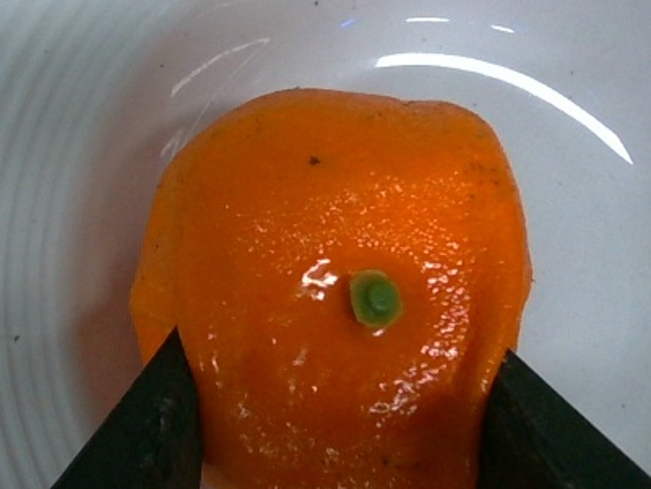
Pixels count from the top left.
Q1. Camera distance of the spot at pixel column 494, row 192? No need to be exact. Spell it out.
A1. Nine centimetres

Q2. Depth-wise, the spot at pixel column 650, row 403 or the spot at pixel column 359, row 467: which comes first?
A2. The spot at pixel column 359, row 467

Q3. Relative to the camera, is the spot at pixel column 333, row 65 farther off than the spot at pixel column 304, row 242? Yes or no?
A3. Yes

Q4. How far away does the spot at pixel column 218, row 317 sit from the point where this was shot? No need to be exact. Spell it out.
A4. Nine centimetres

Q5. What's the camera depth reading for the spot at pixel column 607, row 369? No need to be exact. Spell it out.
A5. Sixteen centimetres

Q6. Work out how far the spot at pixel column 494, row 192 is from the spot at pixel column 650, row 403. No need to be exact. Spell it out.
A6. Ten centimetres

